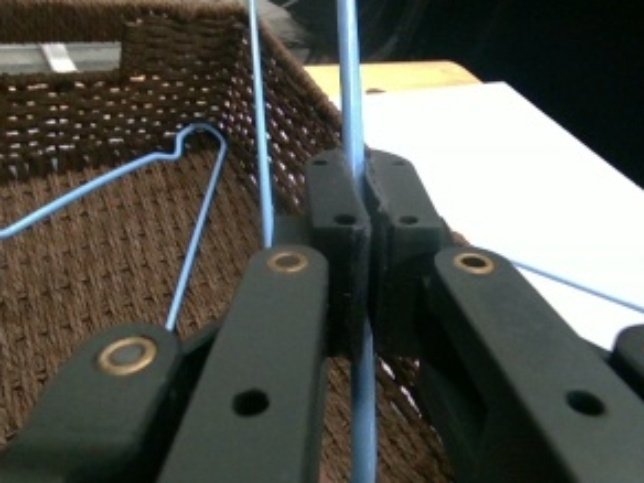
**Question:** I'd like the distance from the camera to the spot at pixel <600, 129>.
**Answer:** Approximately 44.5 inches

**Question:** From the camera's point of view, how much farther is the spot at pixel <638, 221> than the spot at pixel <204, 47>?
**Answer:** Approximately 8.8 inches

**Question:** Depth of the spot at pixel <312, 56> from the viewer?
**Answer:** Approximately 82.5 inches

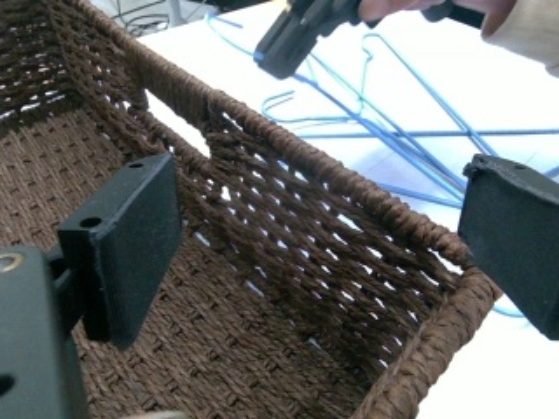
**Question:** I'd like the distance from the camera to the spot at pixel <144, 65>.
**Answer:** Approximately 8.8 inches

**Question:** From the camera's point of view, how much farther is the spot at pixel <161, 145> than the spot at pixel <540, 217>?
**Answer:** Approximately 6.9 inches

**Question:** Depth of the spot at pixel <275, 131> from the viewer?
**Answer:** Approximately 6.5 inches

